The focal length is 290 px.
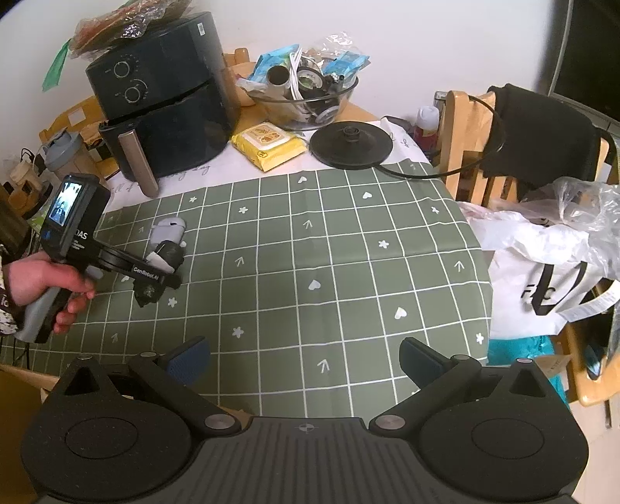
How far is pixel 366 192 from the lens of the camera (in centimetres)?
43.5

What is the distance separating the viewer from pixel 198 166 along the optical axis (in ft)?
1.704

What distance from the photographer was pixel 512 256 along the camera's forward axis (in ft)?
1.368

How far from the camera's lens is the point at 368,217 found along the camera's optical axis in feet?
1.331

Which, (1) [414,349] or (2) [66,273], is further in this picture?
(2) [66,273]

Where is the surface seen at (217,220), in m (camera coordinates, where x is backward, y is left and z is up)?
(-0.432, 0.136, 0.075)

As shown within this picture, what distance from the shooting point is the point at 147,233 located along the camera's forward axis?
43.9 cm

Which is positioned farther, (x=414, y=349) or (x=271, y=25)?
(x=271, y=25)

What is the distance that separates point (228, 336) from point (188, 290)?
9.2 cm

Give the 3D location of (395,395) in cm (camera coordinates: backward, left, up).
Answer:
(-27.7, -9.4, -13.3)

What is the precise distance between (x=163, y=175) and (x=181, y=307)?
0.308m

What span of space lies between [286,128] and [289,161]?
0.097m

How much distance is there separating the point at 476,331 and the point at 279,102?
460mm

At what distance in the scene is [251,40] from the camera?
1.874 feet

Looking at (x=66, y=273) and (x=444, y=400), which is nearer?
(x=444, y=400)

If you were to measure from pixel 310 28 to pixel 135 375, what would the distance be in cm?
81.3

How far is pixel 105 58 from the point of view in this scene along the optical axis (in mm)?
305

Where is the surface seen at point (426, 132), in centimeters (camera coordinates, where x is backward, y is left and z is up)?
(-69.9, -33.7, 38.1)

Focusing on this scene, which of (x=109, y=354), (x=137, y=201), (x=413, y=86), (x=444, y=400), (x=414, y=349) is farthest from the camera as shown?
(x=413, y=86)

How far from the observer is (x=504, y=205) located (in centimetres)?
47.8

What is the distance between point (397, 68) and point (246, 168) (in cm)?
55.7

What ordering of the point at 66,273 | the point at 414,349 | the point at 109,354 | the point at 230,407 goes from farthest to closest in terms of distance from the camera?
the point at 109,354 > the point at 230,407 > the point at 66,273 > the point at 414,349

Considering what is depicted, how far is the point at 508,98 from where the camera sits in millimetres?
337
